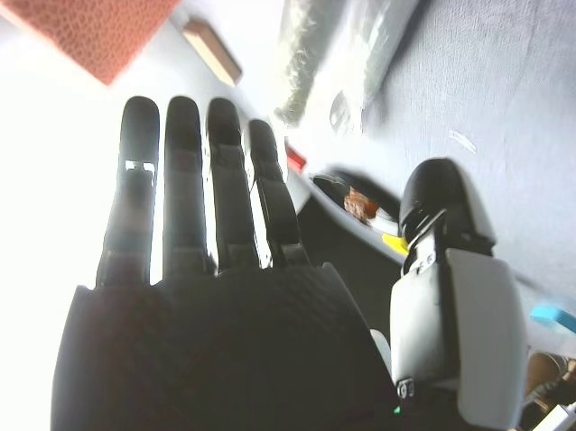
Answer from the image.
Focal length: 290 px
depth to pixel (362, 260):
79 centimetres
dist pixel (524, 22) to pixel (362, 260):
73 centimetres
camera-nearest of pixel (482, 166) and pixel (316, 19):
pixel (316, 19)
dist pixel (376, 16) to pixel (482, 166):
11 centimetres
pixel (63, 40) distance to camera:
11 centimetres
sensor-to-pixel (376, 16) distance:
13 centimetres
